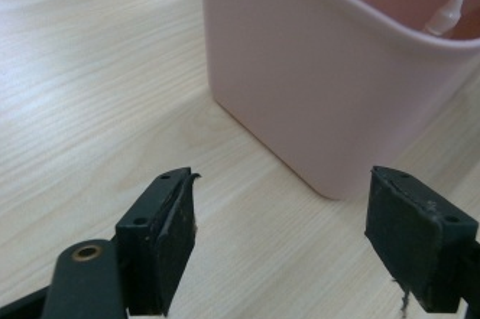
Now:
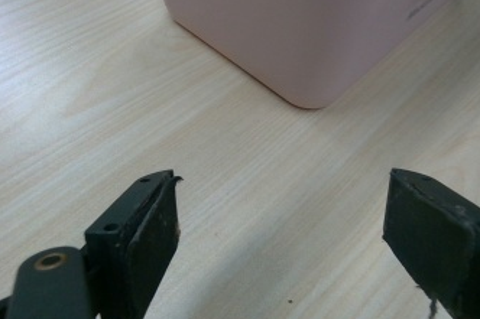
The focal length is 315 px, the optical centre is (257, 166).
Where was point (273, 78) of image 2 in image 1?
[305, 170]
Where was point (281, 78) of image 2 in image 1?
[312, 172]
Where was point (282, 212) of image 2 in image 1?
[309, 299]
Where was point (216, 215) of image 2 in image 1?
[251, 298]
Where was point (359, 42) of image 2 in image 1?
[384, 157]
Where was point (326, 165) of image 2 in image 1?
[347, 254]
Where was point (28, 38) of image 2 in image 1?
[85, 108]
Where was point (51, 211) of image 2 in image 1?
hidden
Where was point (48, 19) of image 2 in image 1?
[103, 90]
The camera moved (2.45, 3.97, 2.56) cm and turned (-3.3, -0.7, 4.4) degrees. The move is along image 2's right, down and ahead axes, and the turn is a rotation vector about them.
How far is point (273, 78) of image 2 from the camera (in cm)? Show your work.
Match in image 1: (305, 170)
Lens distortion: small
Corrected for the turn = (305, 170) rotated by (3.3, 0.7, -4.4) degrees = (308, 148)
Parallax in y = 148 - 78 = 70 px
Pixels from centre = 148 - 166 = -18 px
Depth = (focal length × move down - pixels from centre × move ahead) / parallax = (315 × 3.97 - (-18) × 2.56) / 70 = (1250.55 - (-46.08)) / 70 = 1296.63 / 70 = 18.5 cm
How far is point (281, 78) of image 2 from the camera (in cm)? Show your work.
Match in image 1: (312, 172)
Lens distortion: small
Corrected for the turn = (312, 172) rotated by (3.3, 0.7, -4.4) degrees = (316, 149)
Parallax in y = 149 - 78 = 71 px
Pixels from centre = 149 - 166 = -17 px
Depth = (focal length × move down - pixels from centre × move ahead) / parallax = (315 × 3.97 - (-17) × 2.56) / 71 = (1250.55 - (-43.52)) / 71 = 1294.07 / 71 = 18.2 cm
